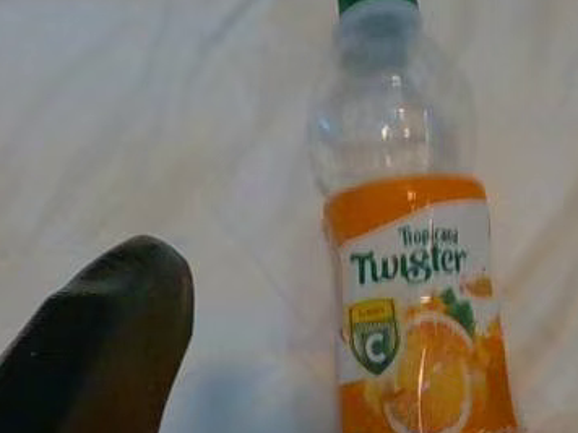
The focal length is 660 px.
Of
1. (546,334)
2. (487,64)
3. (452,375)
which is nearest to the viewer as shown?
(452,375)

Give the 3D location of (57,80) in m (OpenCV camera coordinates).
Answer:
(-0.095, -0.057, 0.284)

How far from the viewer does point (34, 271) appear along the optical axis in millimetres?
252

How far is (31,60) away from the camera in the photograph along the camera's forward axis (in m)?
0.288

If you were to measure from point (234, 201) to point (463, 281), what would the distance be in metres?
0.101

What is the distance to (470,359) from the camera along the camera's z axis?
0.192 metres

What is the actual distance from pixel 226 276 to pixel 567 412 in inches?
5.28

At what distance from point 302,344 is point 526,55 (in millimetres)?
170

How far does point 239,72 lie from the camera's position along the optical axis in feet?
0.936

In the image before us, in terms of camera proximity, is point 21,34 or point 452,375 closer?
point 452,375

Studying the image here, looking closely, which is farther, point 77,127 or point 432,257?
point 77,127

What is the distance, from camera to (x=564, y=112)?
11.17 inches

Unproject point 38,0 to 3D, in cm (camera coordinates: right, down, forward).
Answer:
(-10.9, -9.5, 30.0)

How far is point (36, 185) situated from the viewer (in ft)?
0.868

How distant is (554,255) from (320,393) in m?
0.108

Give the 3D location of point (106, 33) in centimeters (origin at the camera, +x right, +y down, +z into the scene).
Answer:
(-7.8, -7.9, 29.3)

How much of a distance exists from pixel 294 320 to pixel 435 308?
2.52 inches

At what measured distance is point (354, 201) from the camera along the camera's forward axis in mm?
212

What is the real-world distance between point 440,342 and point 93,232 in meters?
0.138

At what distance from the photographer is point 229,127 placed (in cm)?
27.4

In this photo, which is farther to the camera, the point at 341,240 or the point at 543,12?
the point at 543,12

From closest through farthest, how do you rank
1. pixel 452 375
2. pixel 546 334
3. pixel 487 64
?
pixel 452 375 → pixel 546 334 → pixel 487 64

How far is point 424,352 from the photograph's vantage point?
0.628 ft
